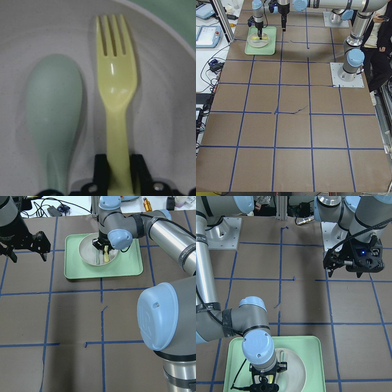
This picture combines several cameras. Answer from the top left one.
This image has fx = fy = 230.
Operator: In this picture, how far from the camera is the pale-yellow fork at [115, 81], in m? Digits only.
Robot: 0.14
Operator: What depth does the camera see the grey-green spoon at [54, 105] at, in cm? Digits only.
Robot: 14
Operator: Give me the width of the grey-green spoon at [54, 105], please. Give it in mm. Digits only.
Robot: 33
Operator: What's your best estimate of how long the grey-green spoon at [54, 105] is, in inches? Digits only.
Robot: 3
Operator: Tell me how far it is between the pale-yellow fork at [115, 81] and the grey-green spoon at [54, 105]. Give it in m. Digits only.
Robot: 0.04
